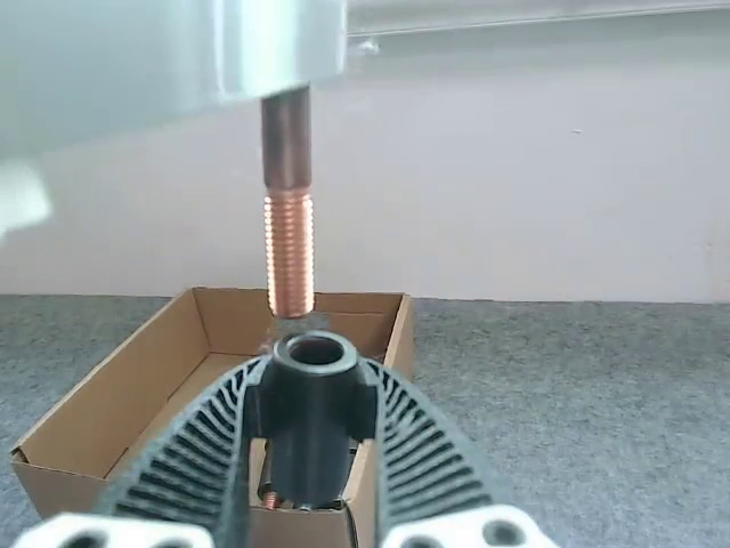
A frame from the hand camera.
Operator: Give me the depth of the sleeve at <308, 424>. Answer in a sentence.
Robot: Looking through the camera, the sleeve at <308, 424> is about 11 centimeters away.
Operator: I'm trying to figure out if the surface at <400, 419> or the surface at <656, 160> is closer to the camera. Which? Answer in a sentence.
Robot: Comparing how far the surface at <400, 419> and the surface at <656, 160> are from the camera, the nearer is the surface at <400, 419>.
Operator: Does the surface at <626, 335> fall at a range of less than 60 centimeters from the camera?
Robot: Yes
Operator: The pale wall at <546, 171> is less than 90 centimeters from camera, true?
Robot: Yes
